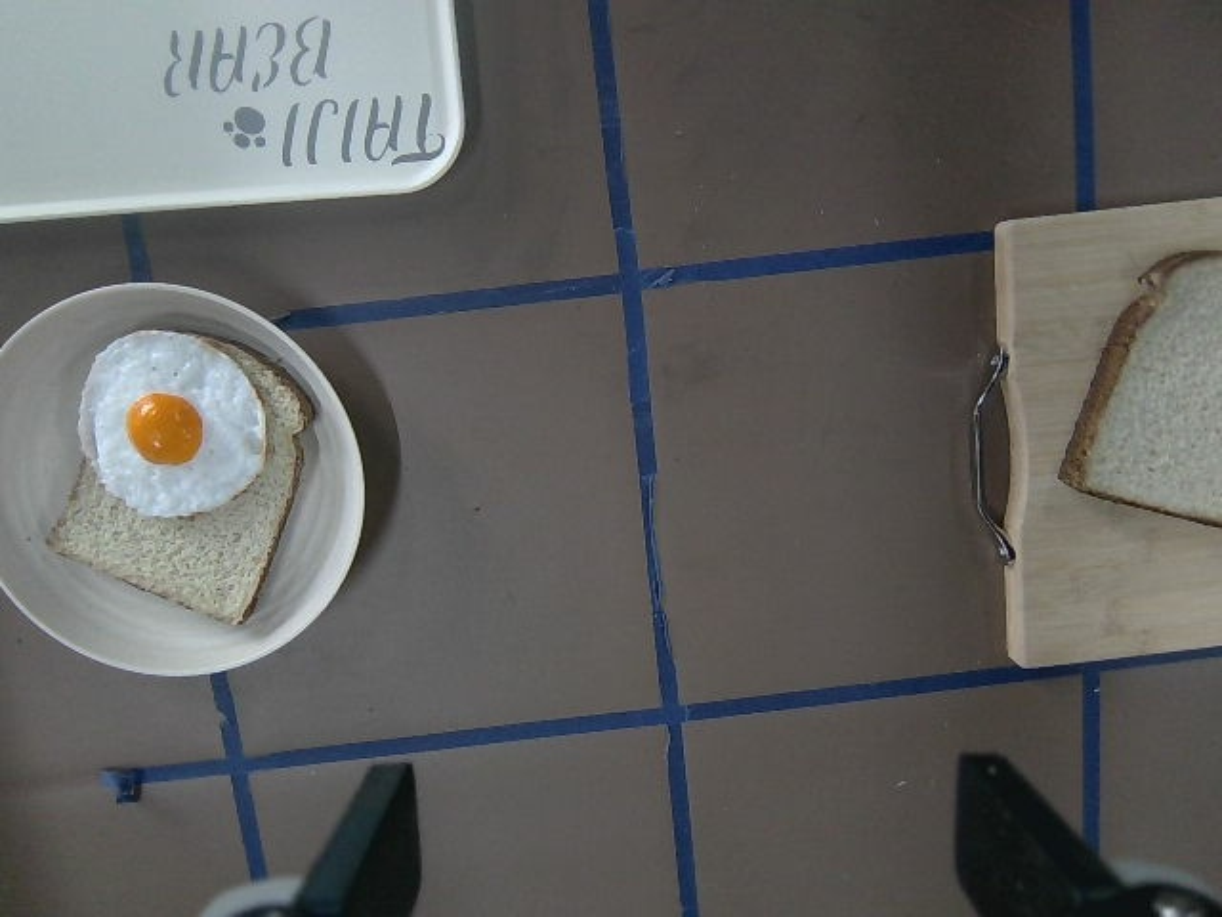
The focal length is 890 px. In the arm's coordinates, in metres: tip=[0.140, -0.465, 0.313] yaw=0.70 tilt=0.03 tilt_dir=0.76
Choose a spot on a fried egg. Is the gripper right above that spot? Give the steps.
Fried egg: pixel (172, 430)
Where the gripper would land: (624, 503)
Error right in the image ≈ -0.220 m
Error up in the image ≈ 0.046 m
Image right, in the arm's axes = (cos(yaw), sin(yaw)) = (cos(0.70), sin(0.70)) = (0.765, 0.644)
Image up, in the arm's axes = (-sin(yaw), cos(yaw)) = (-0.644, 0.765)
Move = error right * image right + error up * image up = -0.220 * (0.765, 0.644) + 0.046 * (-0.644, 0.765) = (-0.198, -0.106) m
Goal = tip + move = (0.140, -0.465) + (-0.198, -0.106) = (-0.058, -0.571) m
Distance to move = sqrt((-0.198)^2 + (-0.106)^2) = 0.225 m
Lined up (within 0.02 m)? 0.225 >= 0.02, so no
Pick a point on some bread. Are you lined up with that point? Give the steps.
Bread: pixel (1142, 449)
Where the gripper would land: (624, 503)
Error right in the image ≈ 0.262 m
Error up in the image ≈ 0.024 m
Image right, in the arm's axes = (cos(yaw), sin(yaw)) = (cos(0.70), sin(0.70)) = (0.765, 0.644)
Image up, in the arm's axes = (-sin(yaw), cos(yaw)) = (-0.644, 0.765)
Move = error right * image right + error up * image up = 0.262 * (0.765, 0.644) + 0.024 * (-0.644, 0.765) = (0.185, 0.187) m
Goal = tip + move = (0.140, -0.465) + (0.185, 0.187) = (0.325, -0.278) m
Distance to move = sqrt(0.185^2 + 0.187^2) = 0.263 m
Lined up (within 0.02 m)? 0.263 >= 0.02, so no
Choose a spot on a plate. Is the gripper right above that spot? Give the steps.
Plate: pixel (100, 616)
Where the gripper would land: (624, 503)
Error right in the image ≈ -0.275 m
Error up in the image ≈ -0.051 m
Image right, in the arm's axes = (cos(yaw), sin(yaw)) = (cos(0.70), sin(0.70)) = (0.765, 0.644)
Image up, in the arm's axes = (-sin(yaw), cos(yaw)) = (-0.644, 0.765)
Move = error right * image right + error up * image up = -0.275 * (0.765, 0.644) + (-0.051) * (-0.644, 0.765) = (-0.178, -0.216) m
Goal = tip + move = (0.140, -0.465) + (-0.178, -0.216) = (-0.038, -0.681) m
Distance to move = sqrt((-0.178)^2 + (-0.216)^2) = 0.280 m
Lined up (within 0.02 m)? 0.280 >= 0.02, so no
